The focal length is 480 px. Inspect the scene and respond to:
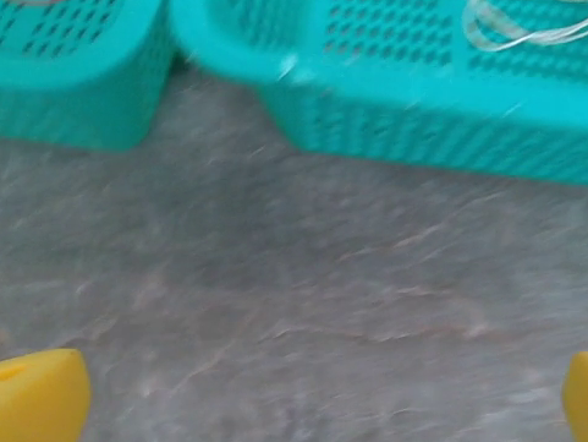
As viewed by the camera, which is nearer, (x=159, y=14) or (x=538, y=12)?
(x=159, y=14)

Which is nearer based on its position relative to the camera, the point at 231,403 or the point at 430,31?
the point at 231,403

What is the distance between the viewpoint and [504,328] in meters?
0.224

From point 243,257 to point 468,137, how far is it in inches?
4.68

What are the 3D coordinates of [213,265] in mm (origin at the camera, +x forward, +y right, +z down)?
(238, -39, 21)

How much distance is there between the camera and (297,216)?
248 mm

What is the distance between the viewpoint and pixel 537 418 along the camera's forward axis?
20.9 centimetres

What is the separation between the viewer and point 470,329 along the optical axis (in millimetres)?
224

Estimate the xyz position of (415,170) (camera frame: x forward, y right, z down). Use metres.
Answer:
(0.258, 0.066, -0.027)

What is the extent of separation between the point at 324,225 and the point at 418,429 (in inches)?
4.02

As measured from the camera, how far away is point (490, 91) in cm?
14.8

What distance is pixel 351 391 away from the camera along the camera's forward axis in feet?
0.704

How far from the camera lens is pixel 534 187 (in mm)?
253

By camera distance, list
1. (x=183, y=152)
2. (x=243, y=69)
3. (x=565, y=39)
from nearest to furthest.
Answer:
(x=243, y=69) < (x=183, y=152) < (x=565, y=39)

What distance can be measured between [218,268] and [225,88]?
0.357 feet

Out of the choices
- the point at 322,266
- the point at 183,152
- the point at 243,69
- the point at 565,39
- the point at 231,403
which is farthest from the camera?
the point at 565,39

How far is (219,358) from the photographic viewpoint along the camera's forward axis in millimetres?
221

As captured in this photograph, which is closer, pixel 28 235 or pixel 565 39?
pixel 28 235

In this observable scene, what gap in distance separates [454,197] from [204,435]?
165mm

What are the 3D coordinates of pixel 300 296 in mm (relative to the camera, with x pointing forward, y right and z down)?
(231, 3, 36)

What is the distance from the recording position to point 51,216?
0.249 m

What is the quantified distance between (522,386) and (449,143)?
114 millimetres

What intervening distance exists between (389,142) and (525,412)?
0.439 ft
